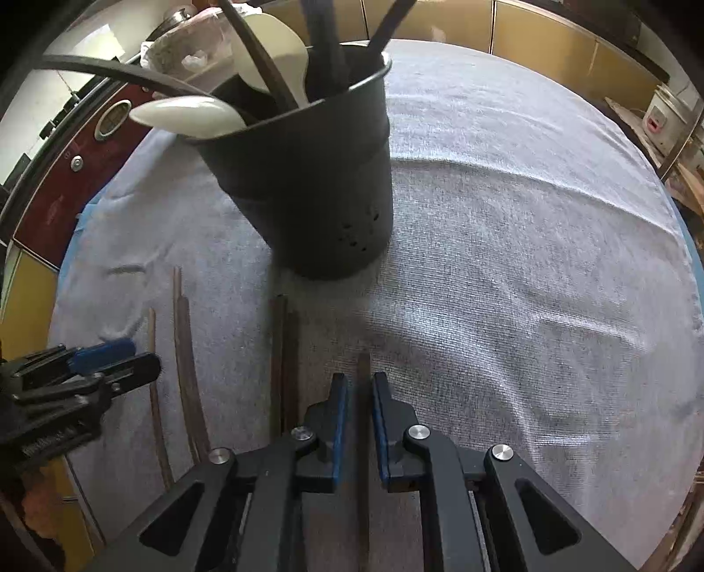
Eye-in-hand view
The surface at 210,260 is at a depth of 16 centimeters.
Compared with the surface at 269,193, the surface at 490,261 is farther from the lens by 6 centimeters.
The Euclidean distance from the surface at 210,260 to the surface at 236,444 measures 12 centimeters.
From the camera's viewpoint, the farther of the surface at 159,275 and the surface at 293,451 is the surface at 159,275.
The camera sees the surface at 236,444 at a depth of 12 centimeters.
